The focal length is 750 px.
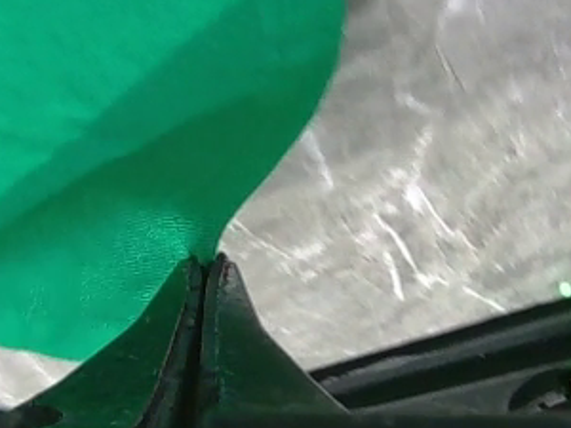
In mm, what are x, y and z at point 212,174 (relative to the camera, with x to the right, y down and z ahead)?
(-19, -10, 189)

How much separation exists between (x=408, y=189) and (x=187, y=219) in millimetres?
59

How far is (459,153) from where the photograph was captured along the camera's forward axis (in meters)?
0.19

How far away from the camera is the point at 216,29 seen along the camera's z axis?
0.521 ft

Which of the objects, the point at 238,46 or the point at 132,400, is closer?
the point at 132,400

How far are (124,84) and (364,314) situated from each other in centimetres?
11.7

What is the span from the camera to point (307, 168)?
197 millimetres

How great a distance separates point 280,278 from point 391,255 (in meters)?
0.04

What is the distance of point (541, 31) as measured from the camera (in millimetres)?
159

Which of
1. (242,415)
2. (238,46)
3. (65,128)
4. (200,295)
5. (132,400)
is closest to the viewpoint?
(242,415)

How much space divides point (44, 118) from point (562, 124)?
125 millimetres

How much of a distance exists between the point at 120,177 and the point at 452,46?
0.09 metres

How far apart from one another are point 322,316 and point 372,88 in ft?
0.33

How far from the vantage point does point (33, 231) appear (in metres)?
0.22

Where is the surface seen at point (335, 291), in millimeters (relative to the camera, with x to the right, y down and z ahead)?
(16, 25, 240)

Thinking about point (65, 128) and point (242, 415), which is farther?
point (65, 128)

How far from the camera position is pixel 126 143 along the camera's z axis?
18.7 centimetres

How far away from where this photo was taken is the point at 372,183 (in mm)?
199

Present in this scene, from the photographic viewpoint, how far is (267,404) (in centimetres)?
7.9

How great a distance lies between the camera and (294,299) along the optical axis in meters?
0.24

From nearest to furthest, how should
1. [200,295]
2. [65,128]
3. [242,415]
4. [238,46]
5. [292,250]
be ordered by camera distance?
[242,415] < [200,295] < [238,46] < [65,128] < [292,250]

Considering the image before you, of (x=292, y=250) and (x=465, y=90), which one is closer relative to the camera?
(x=465, y=90)

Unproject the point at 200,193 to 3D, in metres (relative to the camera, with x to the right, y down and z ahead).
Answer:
(-0.022, -0.005, 0.193)
